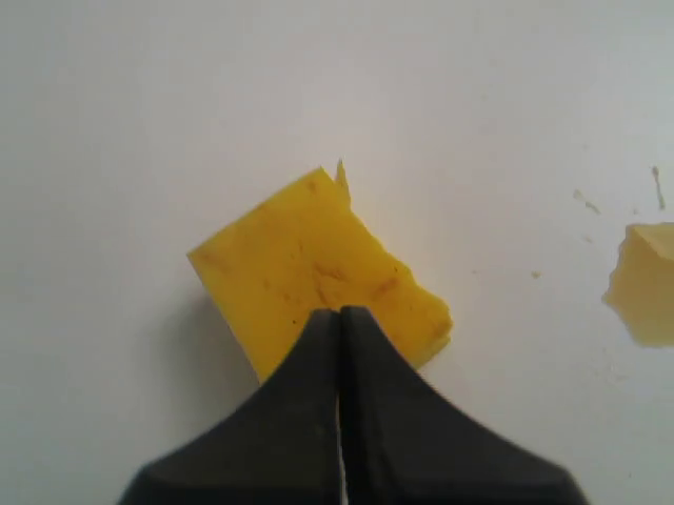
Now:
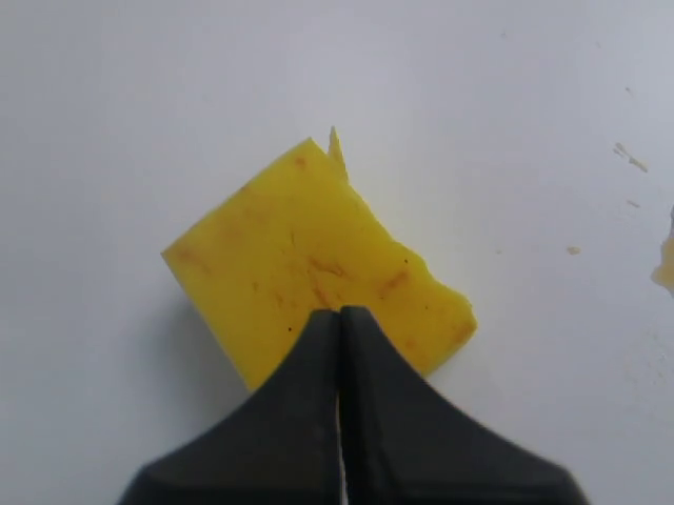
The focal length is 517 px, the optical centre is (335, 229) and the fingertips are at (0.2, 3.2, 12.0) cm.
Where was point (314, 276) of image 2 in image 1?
[317, 279]
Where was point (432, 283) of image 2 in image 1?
[416, 288]
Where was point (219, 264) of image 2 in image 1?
[236, 266]
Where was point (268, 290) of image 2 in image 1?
[276, 289]
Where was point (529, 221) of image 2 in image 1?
[501, 248]
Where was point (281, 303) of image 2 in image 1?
[288, 300]
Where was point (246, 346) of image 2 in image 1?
[257, 335]
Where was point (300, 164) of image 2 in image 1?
[311, 188]
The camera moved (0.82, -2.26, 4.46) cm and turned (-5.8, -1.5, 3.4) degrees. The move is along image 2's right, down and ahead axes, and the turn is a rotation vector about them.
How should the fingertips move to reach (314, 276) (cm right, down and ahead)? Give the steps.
In image 1: (317, 279)
Lens distortion: small
With the camera's turn undone = (317, 279) rotated by (5.8, 1.5, -3.4) degrees = (332, 227)
Disparity in y = 227 - 276 = -49 px
Pixels from centre = 227 - 229 = -2 px
Depth = (focal length * move down - pixels from centre * move ahead) / disparity = (517 * (-2.26) - (-2) * 4.46) / (-49) = (-1168.42 - (-8.92)) / (-49) = -1159.5 / (-49) = 23.7 cm
Right of the camera = (x - centre x) * depth / focal length = (314 - 335) * 23.7 / 517 = -1.0 cm
Down from the camera = (y - centre y) * depth / focal length = (276 - 229) * 23.7 / 517 = 2.2 cm
From the fingertips = (right, down, depth) - fingertips = (-1.0, 2.2, 23.7) - (0.2, 3.2, 12.0) = (-1.2, -1.0, 11.7) cm
Would the fingertips close on that exact spot? no
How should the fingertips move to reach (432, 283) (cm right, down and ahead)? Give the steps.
In image 1: (416, 288)
Lens distortion: small
With the camera's turn undone = (416, 288) rotated by (5.8, 1.5, -3.4) degrees = (431, 230)
Disparity in y = 230 - 283 = -53 px
Pixels from centre = 230 - 229 = 1 px
Depth = (focal length * move down - pixels from centre * move ahead) / disparity = (517 * (-2.26) - 1 * 4.46) / (-53) = (-1168.42 - 4.46) / (-53) = -1172.88 / (-53) = 22.1 cm
Right of the camera = (x - centre x) * depth / focal length = (432 - 335) * 22.1 / 517 = 4.1 cm
Down from the camera = (y - centre y) * depth / focal length = (283 - 229) * 22.1 / 517 = 2.3 cm
From the fingertips = (right, down, depth) - fingertips = (4.1, 2.3, 22.1) - (0.2, 3.2, 12.0) = (3.9, -0.9, 10.1) cm
Would the fingertips close on that exact spot? no
